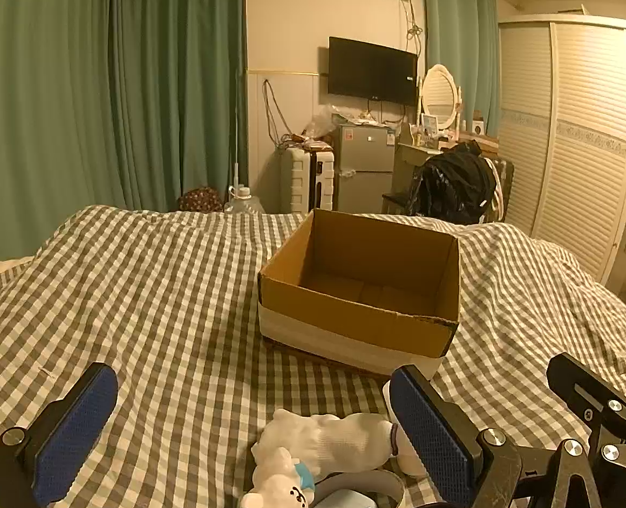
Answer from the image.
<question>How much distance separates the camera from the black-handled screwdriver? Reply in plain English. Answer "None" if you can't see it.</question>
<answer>None</answer>
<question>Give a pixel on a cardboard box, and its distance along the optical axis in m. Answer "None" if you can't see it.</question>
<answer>(360, 289), 0.50 m</answer>
